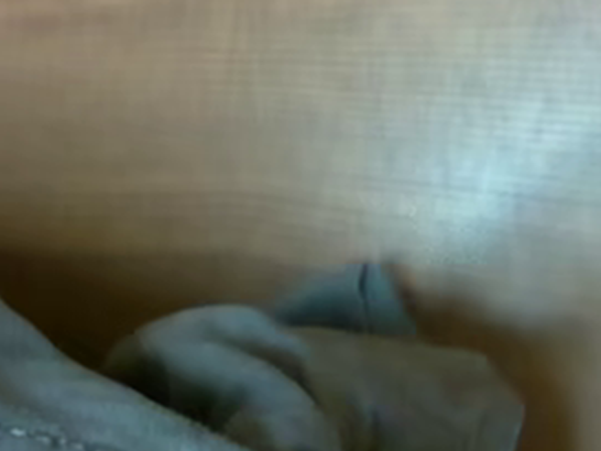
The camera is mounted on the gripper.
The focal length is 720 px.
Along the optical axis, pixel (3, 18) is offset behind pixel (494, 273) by 2.5 inches.
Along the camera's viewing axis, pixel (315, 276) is 8.7 inches out.
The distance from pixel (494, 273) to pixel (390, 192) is 1.5 inches.
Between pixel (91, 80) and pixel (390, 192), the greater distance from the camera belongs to pixel (91, 80).
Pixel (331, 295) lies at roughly 8.5 inches from the camera.
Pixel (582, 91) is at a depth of 7.8 inches.
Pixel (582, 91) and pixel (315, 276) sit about 3.7 inches from each other.
